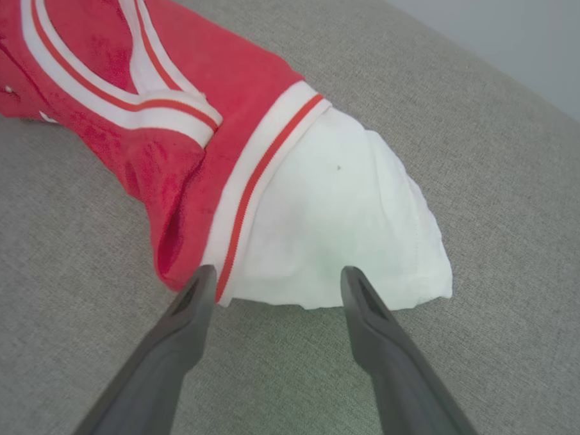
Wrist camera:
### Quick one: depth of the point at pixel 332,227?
13.3 cm

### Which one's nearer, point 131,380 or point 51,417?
point 131,380

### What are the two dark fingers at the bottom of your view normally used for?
They are normally used for gripping and picking up objects.

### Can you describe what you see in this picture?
I see a red and white fabric item with striped trim lying on a grey surface, with two dark gripper fingers reaching in from the bottom.

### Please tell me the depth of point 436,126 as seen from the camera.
22.1 cm

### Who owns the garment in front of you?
I can't tell from the picture who owns it.

